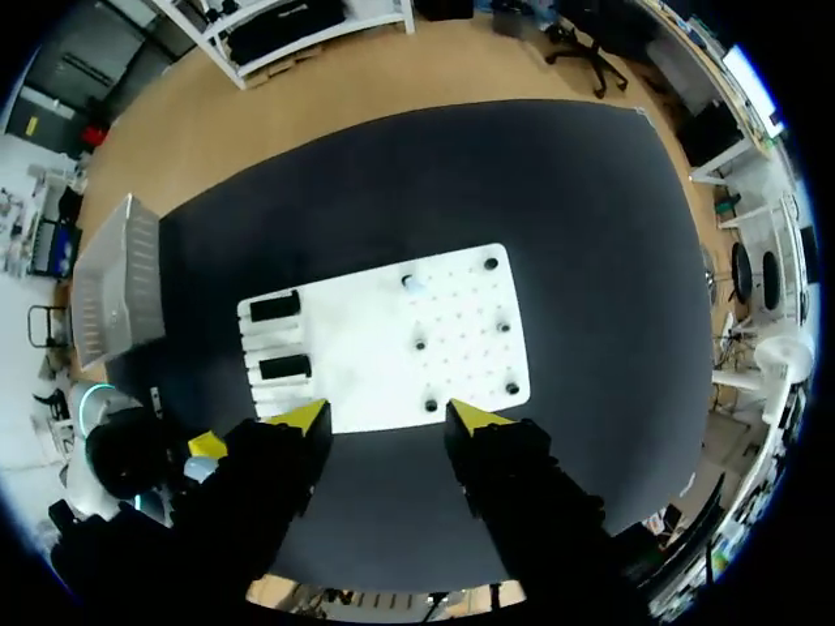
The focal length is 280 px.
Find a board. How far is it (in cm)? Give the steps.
Position in the image: (393, 342)
Opposite edges: (369, 270), (401, 428)
Span in the image = sqrt((401 - 369)**2 + (428 - 270)**2) = 161 px
Physical span ~ 16.0 cm
Depth = focal length * physical span / span in the image = 280 * 16.0 / 161 = 27.8 cm
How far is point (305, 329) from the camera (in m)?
0.27
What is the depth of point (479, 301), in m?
0.26
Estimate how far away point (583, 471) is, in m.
0.23
